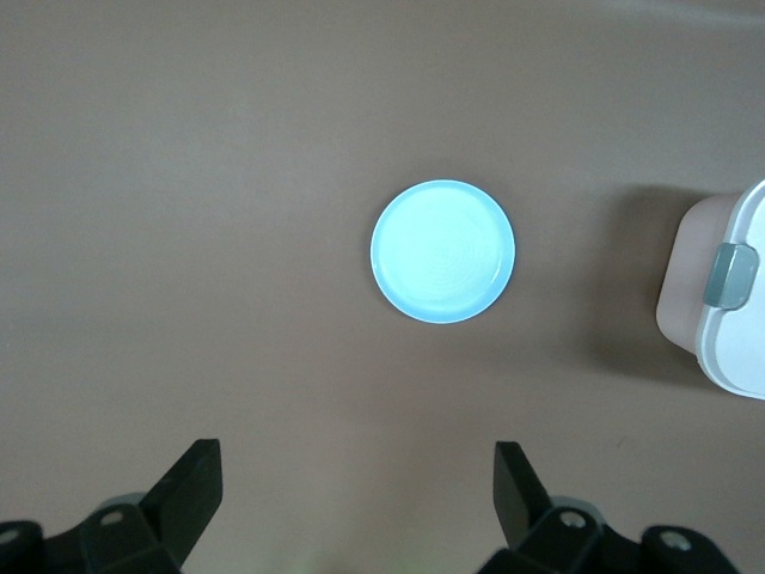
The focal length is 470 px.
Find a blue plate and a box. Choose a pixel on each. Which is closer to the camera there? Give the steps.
Blue plate: pixel (441, 251), depth ≈ 61.1 cm
Box: pixel (741, 347), depth ≈ 47.0 cm
Depths: 47.0 < 61.1
Answer: box
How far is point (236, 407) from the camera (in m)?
0.66
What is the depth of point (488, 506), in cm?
67.5
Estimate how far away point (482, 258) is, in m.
0.61
